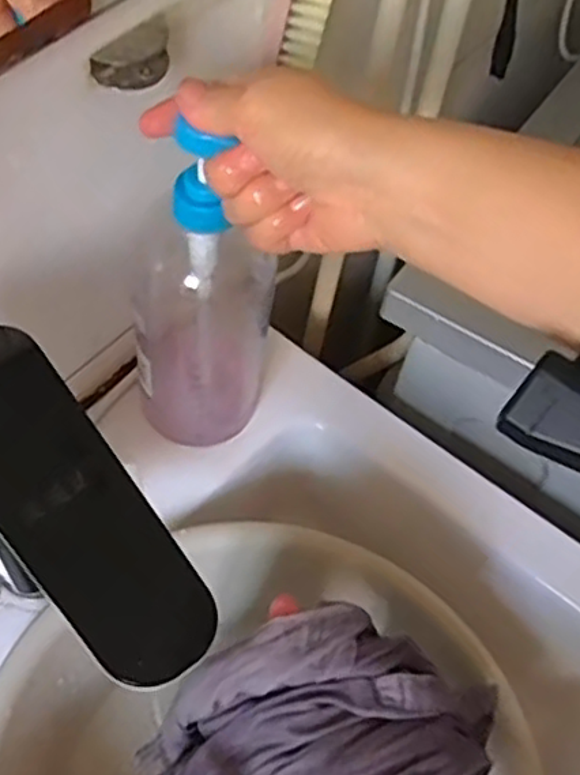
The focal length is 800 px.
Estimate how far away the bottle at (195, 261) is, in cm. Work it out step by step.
Edges: (226, 137), (185, 447)
True size ≈ 19.2 cm
Size in pixels = sqrt((226 - 185)^2 + (447 - 137)^2) = 313 px
Depth = focal length * true size / size in pixels = 800 * 19.2 / 313 = 49.1 cm
